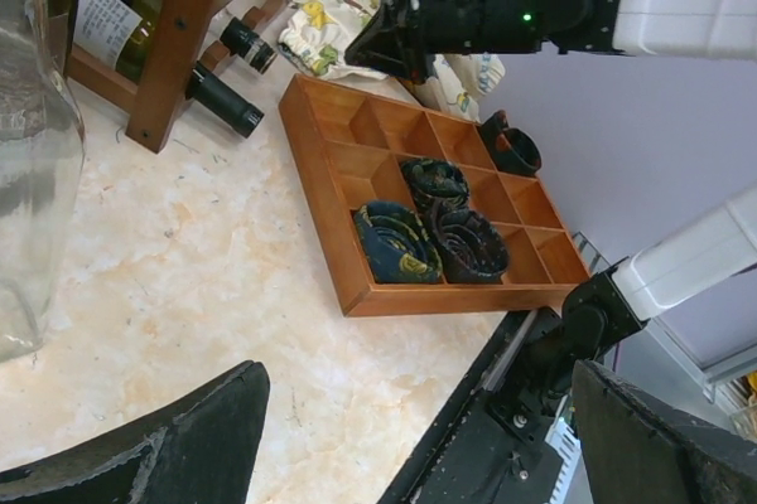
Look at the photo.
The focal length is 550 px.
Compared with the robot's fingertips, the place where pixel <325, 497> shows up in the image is lower.
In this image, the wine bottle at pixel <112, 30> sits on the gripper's left.
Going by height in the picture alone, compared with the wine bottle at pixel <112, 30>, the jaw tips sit lower.
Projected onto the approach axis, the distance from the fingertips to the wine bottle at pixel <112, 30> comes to 36.2 cm.
